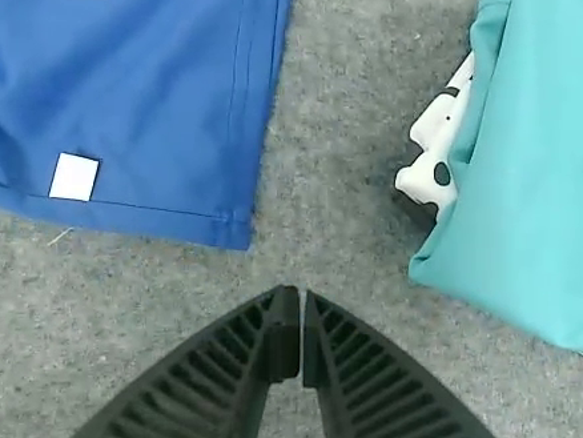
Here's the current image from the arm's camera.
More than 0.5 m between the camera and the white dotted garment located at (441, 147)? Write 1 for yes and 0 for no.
0

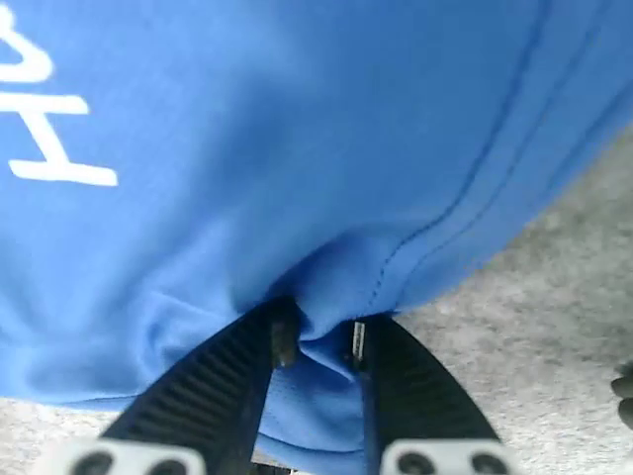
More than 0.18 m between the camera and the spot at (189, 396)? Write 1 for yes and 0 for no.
0

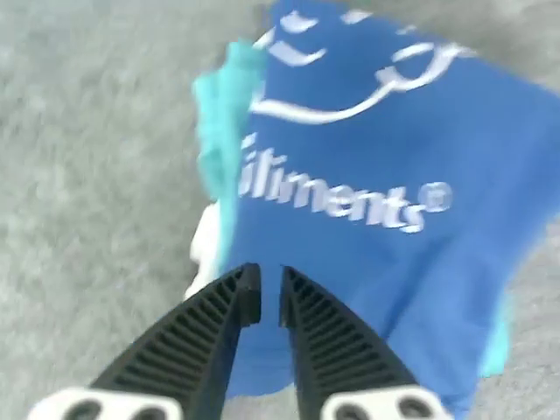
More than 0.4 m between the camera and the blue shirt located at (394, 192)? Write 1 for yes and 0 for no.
0

